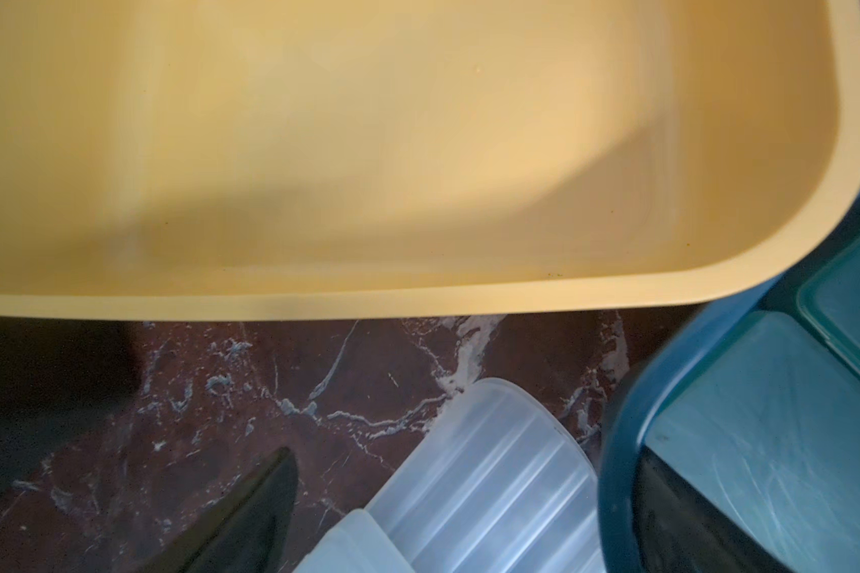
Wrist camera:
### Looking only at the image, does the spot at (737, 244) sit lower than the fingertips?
nope

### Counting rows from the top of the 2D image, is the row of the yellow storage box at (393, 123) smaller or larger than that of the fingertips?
smaller

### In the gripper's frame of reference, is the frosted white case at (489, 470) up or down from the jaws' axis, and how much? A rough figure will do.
2 inches down

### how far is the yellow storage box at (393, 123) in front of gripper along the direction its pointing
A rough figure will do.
6 inches

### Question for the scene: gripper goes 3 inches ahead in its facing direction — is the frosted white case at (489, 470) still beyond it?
nope

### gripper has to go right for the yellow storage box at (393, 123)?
nope

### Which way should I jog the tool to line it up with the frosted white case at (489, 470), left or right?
right

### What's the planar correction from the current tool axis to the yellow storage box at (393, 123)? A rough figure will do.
1 inch left, then 3 inches up

